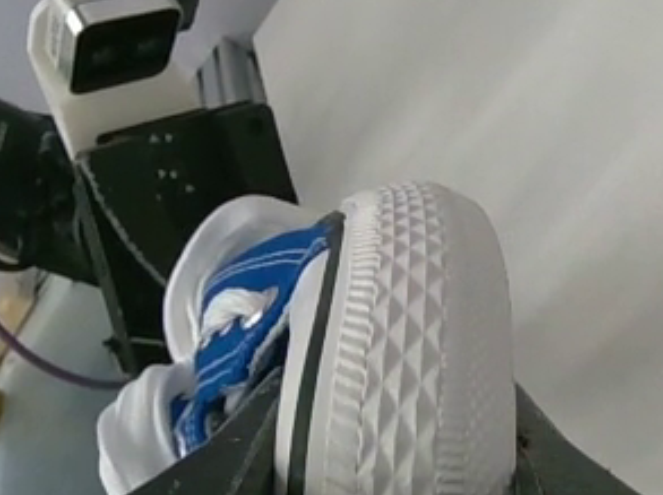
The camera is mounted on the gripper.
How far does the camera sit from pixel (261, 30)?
81.8 cm

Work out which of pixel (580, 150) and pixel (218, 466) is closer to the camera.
pixel (218, 466)

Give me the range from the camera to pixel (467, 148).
48.7 cm

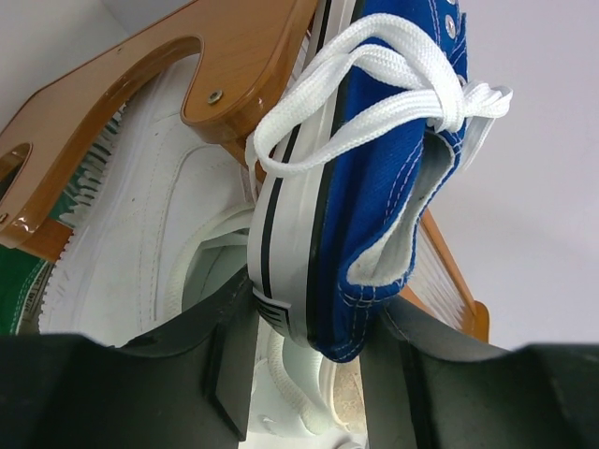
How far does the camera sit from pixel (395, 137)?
10.3 cm

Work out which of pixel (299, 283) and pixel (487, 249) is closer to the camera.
pixel (299, 283)

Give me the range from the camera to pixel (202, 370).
6.5 cm

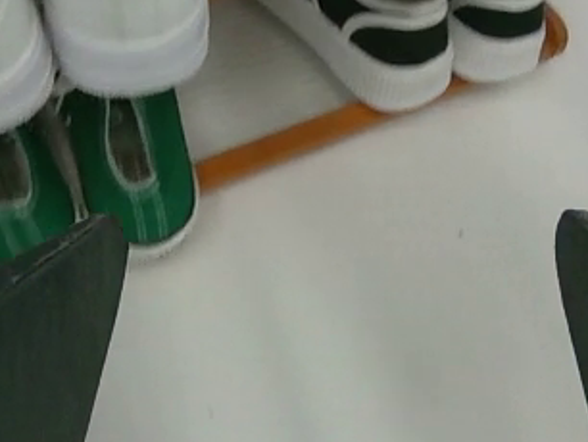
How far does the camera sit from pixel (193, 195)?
45.8 cm

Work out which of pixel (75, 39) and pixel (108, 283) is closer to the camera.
pixel (108, 283)

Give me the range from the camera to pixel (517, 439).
45.9 cm

